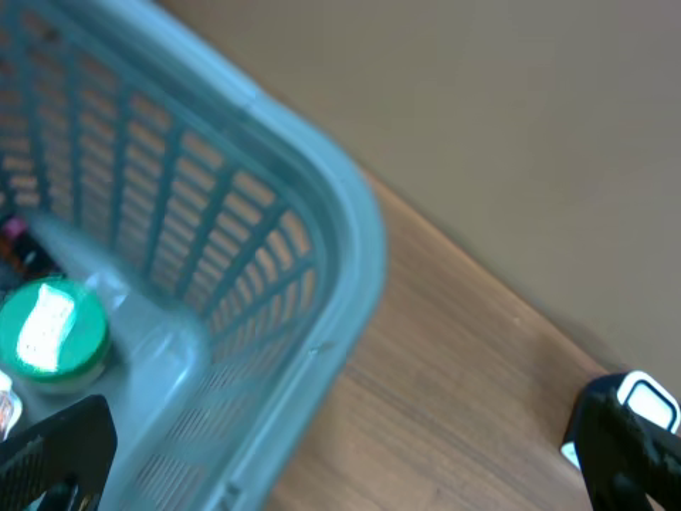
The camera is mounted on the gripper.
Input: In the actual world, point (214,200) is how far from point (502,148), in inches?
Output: approx. 14 inches
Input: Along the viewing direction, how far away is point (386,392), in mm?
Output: approx. 504 millimetres
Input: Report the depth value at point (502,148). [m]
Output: approx. 0.50 metres
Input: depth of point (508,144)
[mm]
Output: approx. 496 millimetres
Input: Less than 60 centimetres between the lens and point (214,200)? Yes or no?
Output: yes
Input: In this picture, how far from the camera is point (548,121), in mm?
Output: approx. 456 millimetres
